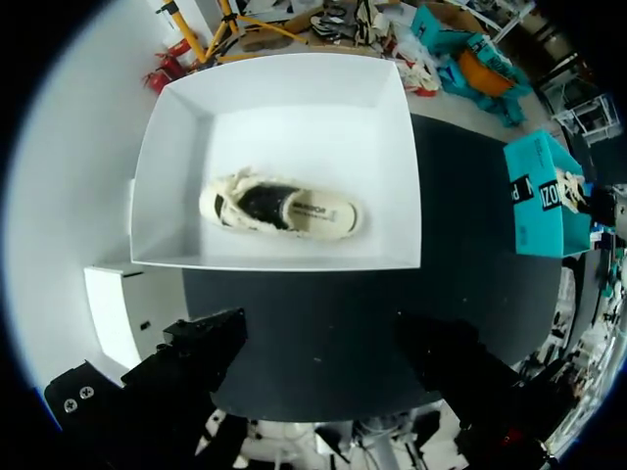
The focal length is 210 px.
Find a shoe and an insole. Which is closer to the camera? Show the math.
Shoe: at (240, 201), depth ~ 27.7 cm
Insole: at (318, 212), depth ~ 31.3 cm
Depths: 27.7 < 31.3
Closer: shoe
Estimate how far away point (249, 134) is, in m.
0.335
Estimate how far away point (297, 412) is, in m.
0.351
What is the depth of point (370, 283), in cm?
34.8
